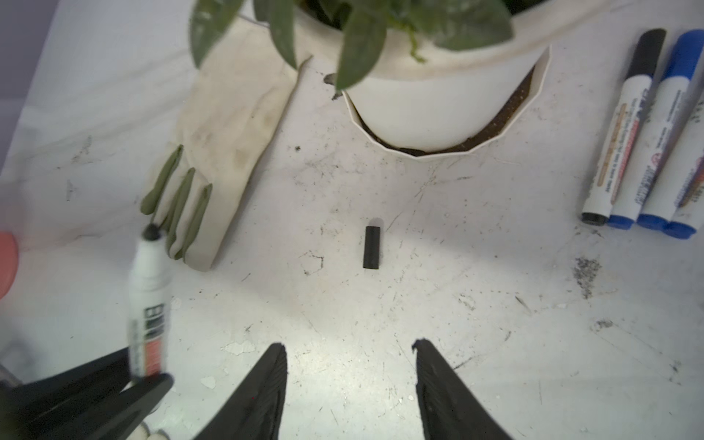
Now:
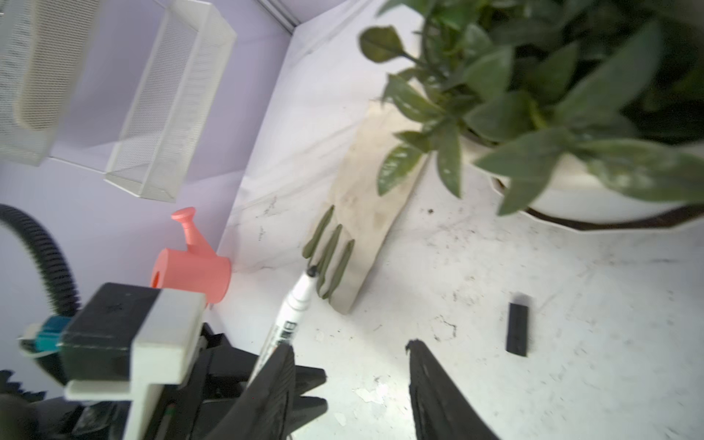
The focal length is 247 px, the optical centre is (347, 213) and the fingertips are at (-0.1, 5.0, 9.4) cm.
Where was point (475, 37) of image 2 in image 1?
out of view
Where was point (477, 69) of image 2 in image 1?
out of view
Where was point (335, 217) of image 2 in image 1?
[184, 159]
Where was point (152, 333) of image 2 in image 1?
out of view
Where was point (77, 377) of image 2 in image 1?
out of view
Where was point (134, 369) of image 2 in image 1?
out of view
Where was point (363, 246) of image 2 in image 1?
[223, 191]
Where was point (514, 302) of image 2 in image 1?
[370, 225]
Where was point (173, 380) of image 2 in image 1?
out of view
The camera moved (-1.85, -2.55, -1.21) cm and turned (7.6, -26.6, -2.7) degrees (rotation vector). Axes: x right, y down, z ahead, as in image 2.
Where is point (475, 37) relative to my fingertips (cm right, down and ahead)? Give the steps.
In image 1: out of view, so can't triangulate
Estimated depth: about 9.1 cm
Right of the camera: about 4.7 cm
Down from the camera: about -6.1 cm
From the fingertips = (right, down, depth) - fingertips = (4.7, -6.1, 9.1) - (-0.1, 5.0, 9.4) = (4.8, -11.1, -0.3) cm
Would the fingertips close on that exact spot? no
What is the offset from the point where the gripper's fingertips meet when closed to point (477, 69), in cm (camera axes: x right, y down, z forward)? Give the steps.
In image 1: out of view, so can't triangulate
Estimated depth: about 7.9 cm
Right of the camera: about 4.2 cm
Down from the camera: about -4.3 cm
From the fingertips = (right, down, depth) - fingertips = (4.2, -4.3, 7.9) - (-0.1, 5.0, 9.4) = (4.3, -9.3, -1.5) cm
Would the fingertips close on that exact spot? no
